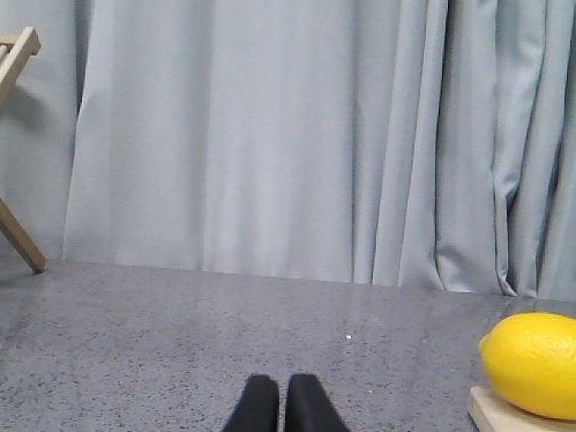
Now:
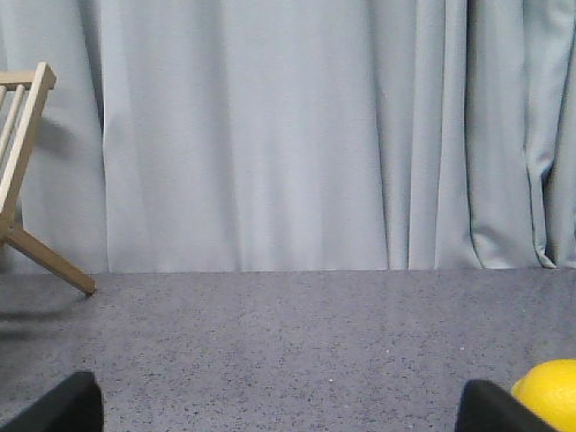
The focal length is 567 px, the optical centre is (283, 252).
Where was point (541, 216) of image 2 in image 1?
[505, 239]
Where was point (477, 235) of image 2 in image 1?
[441, 256]
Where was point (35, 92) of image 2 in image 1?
[16, 52]
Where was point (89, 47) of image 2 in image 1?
[78, 27]
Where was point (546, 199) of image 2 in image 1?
[510, 223]
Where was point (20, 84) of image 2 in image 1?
[2, 45]
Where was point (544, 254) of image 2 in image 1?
[505, 280]
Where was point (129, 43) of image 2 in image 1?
[120, 25]
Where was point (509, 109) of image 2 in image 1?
[479, 128]
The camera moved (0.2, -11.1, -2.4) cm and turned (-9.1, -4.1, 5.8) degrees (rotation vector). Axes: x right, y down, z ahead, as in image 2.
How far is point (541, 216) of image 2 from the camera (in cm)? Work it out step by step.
Same point in image 1: (505, 239)
Lens distortion: small
With the camera's turn undone = (505, 239) rotated by (9.1, 4.1, -5.8) degrees = (551, 120)
Parallax in y = 120 - 216 = -96 px
Pixels from centre = 120 - 252 = -132 px
Depth = (focal length · move down - pixels from centre · move ahead) / parallax = (567 · (-11.1) - (-132) · (-2.4)) / (-96) = (-6293.7 - 316.8) / (-96) = -6610.5 / (-96) = 68.9 cm
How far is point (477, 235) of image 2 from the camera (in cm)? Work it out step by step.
Same point in image 1: (441, 256)
Lens distortion: small
With the camera's turn undone = (441, 256) rotated by (9.1, 4.1, -5.8) degrees = (483, 146)
Parallax in y = 146 - 235 = -89 px
Pixels from centre = 146 - 252 = -106 px
Depth = (focal length · move down - pixels from centre · move ahead) / parallax = (567 · (-11.1) - (-106) · (-2.4)) / (-89) = (-6293.7 - 254.4) / (-89) = -6548.1 / (-89) = 73.6 cm
